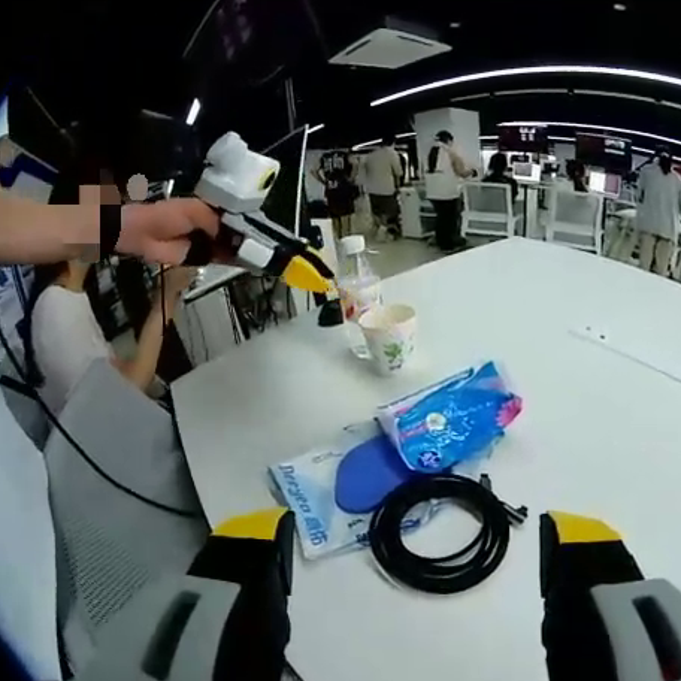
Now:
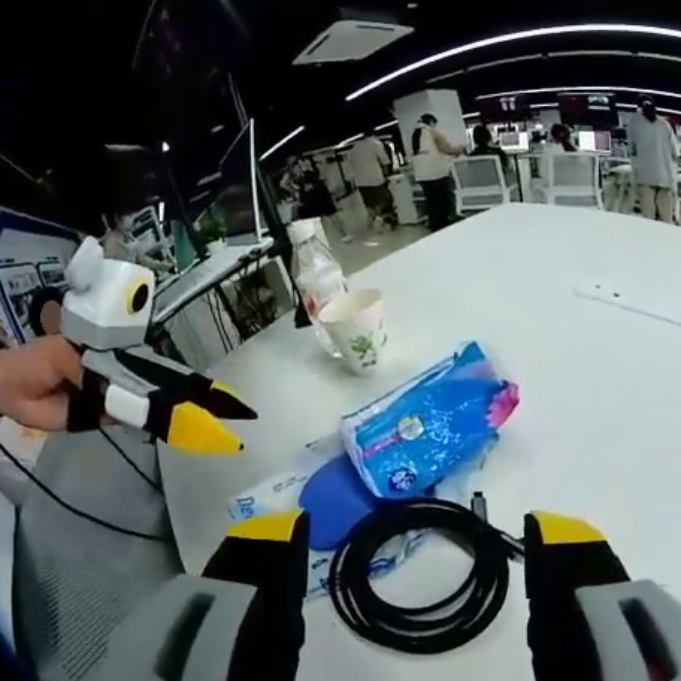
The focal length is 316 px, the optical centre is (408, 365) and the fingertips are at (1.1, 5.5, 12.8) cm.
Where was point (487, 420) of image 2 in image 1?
[496, 421]
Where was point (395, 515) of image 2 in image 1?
[421, 486]
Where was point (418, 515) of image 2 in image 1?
[440, 487]
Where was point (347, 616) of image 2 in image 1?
[381, 563]
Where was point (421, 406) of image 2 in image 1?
[445, 406]
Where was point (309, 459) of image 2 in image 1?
[346, 439]
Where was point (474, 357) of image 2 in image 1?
[489, 373]
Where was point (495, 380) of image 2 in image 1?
[504, 392]
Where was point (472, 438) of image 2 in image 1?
[484, 433]
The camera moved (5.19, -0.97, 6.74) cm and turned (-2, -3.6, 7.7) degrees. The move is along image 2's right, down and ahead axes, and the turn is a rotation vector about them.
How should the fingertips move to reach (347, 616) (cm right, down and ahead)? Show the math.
In image 1: (381, 563)
Lens distortion: too large to triangulate
Depth ≈ 14.7 cm
Right of the camera ≈ -3.8 cm
Down from the camera ≈ 15.5 cm
Offset = (right, down, depth) - fingertips = (-3.8, 15.5, 14.7) - (1.1, 5.5, 12.8) = (-4.9, 10.0, 1.9) cm
Between the fingers? no
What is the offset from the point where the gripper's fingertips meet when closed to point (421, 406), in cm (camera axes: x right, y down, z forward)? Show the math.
In image 1: (445, 406)
Lens distortion: small
With the camera's turn undone = (445, 406) rotated by (2, 3.6, -7.7) degrees = (470, 389)
Disparity in x = 470 - 421 = 49 px
Pixels from centre = 470 - 408 = 62 px
Depth = (focal length · move right - pixels from centre · move ahead) / disparity = (316 · 5.19 - 62 · 6.74) / 49 = (1640.04 - 417.88) / 49 = 1222.16 / 49 = 24.9 cm
Right of the camera = (x - centre x) · depth / focal length = (421 - 408) · 24.9 / 316 = 1.0 cm
Down from the camera = (y - centre y) · depth / focal length = (406 - 365) · 24.9 / 316 = 3.2 cm
Offset = (right, down, depth) - fingertips = (1.0, 3.2, 24.9) - (1.1, 5.5, 12.8) = (-0.1, -2.3, 12.1) cm
Between the fingers? no
